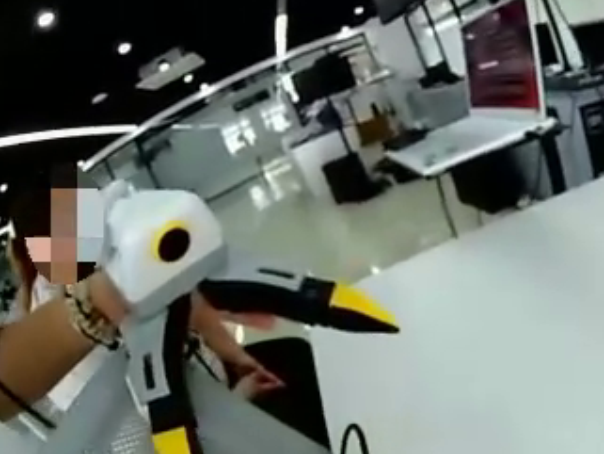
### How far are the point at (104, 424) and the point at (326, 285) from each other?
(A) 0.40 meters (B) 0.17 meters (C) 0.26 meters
(B) 0.17 meters

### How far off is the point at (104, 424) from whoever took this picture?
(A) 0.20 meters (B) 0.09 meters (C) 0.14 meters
(A) 0.20 meters

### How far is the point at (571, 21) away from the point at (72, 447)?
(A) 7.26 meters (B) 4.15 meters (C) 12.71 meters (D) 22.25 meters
(B) 4.15 meters

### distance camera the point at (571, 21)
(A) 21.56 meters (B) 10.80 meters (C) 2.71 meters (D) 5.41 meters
(C) 2.71 meters

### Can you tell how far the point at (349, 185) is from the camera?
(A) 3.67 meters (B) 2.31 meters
(A) 3.67 meters

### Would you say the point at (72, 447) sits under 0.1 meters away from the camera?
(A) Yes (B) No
(B) No

